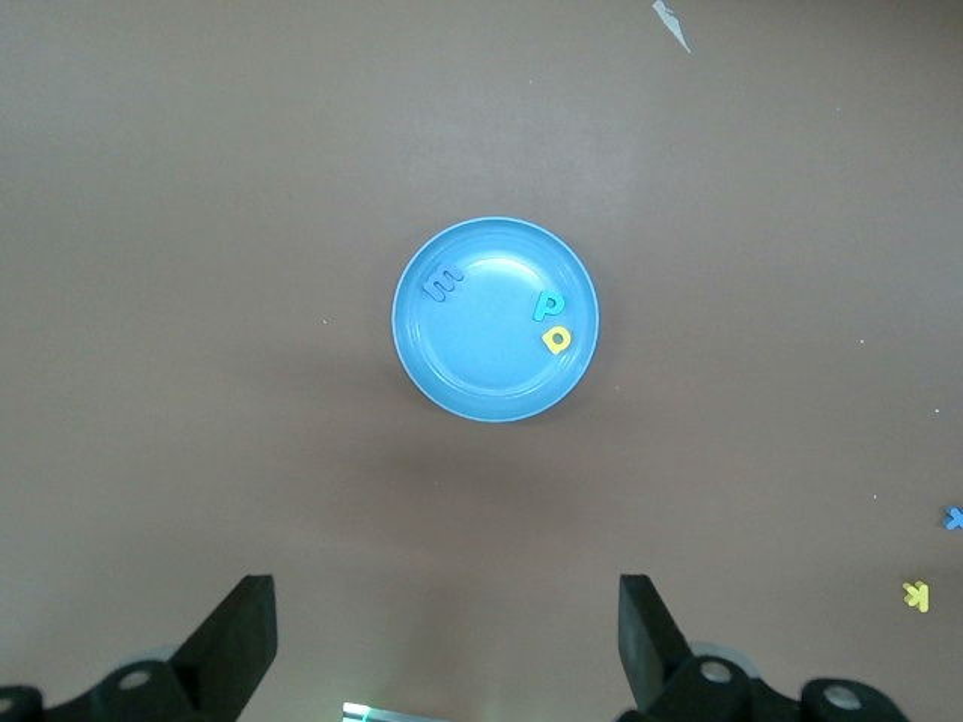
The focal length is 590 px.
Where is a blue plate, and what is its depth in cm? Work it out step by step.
Pixel: (497, 304)
Edges: (393, 320), (598, 320)
Size in the image = 598 − 393 = 205 px
True size ≈ 19.7 cm
Distance from the camera = focal length × true size ÷ size in the image = 590 × 19.7 ÷ 205 = 56.7 cm
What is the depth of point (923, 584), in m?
0.63
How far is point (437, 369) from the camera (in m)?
0.58
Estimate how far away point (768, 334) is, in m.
0.58
